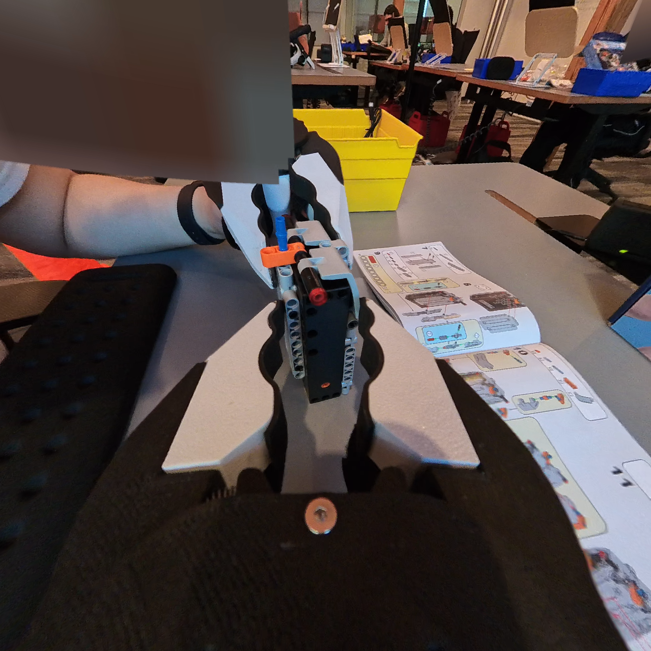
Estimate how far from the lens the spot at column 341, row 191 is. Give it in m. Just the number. 0.183
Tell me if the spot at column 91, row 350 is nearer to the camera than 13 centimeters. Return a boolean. false
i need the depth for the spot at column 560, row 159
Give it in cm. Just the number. 296.0
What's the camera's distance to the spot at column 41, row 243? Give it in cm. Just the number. 30.1
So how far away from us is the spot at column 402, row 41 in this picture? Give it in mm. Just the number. 3329
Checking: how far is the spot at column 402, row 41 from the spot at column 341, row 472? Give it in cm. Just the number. 484.5
